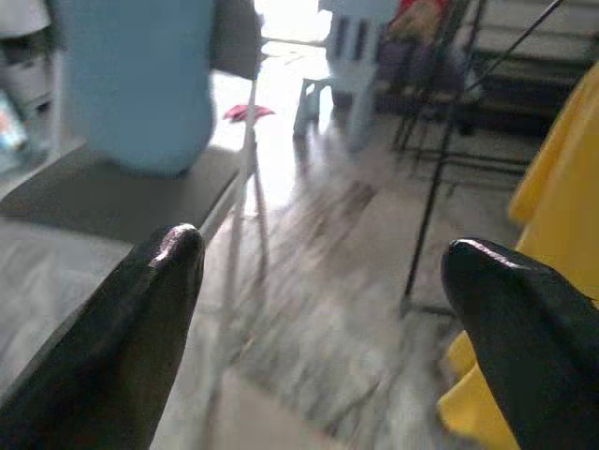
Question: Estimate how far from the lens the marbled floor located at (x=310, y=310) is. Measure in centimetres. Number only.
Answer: 99.4

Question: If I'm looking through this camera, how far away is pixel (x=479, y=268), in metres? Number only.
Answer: 0.086

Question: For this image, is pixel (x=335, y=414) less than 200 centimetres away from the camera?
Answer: Yes

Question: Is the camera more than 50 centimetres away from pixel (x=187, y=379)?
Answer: Yes

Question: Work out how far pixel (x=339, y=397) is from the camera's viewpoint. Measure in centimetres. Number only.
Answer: 83.4

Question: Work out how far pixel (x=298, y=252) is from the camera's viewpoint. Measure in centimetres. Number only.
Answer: 114.6

